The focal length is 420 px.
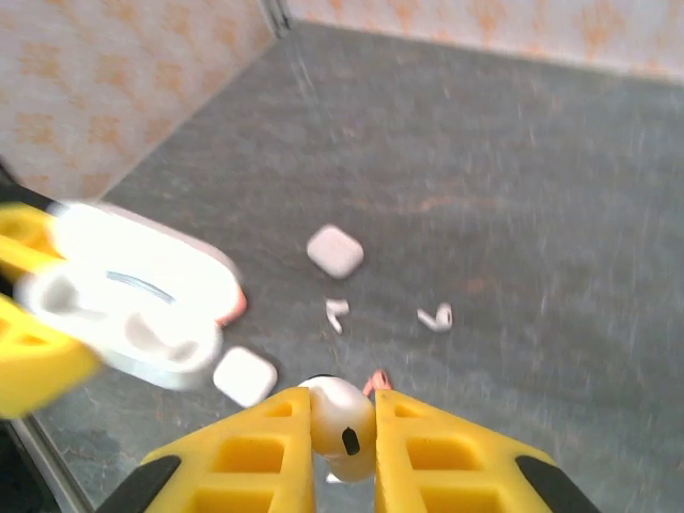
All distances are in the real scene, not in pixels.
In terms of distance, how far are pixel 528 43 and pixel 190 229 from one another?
519 millimetres

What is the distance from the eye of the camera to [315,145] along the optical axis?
56.5 cm

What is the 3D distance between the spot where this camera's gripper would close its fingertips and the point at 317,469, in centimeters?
28.5

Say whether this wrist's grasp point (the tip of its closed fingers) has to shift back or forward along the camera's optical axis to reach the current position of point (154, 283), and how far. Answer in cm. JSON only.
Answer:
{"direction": "forward", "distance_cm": 3.7}

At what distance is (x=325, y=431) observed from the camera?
0.272 ft

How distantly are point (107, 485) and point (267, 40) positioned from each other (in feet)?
2.626

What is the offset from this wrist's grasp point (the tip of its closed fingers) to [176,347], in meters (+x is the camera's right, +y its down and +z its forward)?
(-0.053, -0.006, 0.037)

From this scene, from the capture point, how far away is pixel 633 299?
13.81 inches

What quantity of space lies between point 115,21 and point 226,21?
0.657 ft

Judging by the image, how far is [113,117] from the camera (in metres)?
0.681

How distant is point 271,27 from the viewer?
0.832 m

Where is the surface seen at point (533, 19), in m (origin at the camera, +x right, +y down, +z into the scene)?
(0.246, -0.306, 0.543)

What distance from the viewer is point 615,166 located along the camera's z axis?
0.428 meters

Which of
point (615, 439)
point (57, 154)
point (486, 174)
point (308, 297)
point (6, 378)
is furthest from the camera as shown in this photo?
point (57, 154)

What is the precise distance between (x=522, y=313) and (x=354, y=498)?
0.208m

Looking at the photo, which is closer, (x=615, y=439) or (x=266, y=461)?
(x=266, y=461)

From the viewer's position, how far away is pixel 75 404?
43.6 centimetres

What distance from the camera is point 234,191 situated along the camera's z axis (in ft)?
1.827

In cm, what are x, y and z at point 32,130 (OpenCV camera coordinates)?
(-45.7, -17.8, 60.2)

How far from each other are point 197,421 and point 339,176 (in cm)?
31.4

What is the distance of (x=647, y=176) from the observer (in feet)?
1.351

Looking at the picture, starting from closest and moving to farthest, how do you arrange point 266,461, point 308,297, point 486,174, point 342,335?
point 266,461 → point 342,335 → point 308,297 → point 486,174

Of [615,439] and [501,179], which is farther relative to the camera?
[501,179]

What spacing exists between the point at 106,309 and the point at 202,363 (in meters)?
0.035

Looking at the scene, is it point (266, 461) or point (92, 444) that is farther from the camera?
point (92, 444)

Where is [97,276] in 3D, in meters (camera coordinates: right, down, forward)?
(-0.079, 0.007, 0.131)

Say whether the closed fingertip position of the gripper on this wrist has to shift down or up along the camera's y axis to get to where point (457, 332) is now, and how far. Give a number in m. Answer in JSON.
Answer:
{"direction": "down", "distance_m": 0.036}
